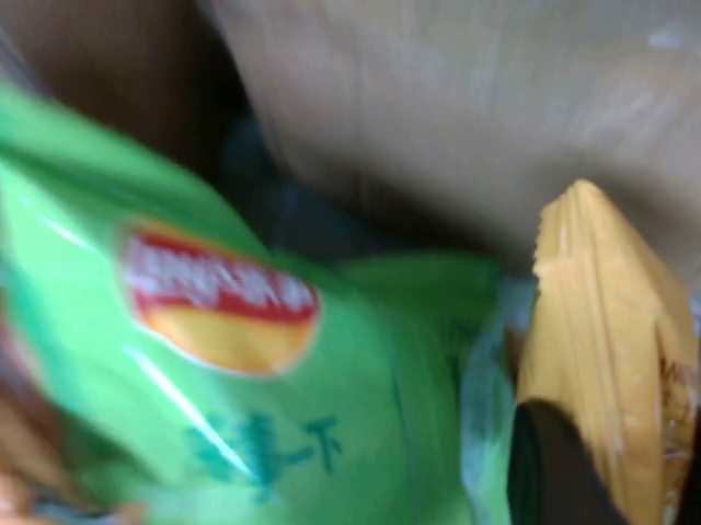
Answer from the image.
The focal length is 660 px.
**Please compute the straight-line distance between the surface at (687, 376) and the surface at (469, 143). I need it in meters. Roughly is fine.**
0.08

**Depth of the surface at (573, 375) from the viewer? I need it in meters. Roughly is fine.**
0.11

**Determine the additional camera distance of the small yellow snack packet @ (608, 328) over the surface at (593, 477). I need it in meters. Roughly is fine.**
0.02

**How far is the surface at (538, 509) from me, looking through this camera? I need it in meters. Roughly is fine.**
0.09

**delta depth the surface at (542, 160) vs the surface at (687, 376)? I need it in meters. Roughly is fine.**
0.05

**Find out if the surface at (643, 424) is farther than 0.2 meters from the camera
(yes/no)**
no

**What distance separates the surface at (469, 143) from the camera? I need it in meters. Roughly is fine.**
0.17

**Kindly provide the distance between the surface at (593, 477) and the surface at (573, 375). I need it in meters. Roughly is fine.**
0.03

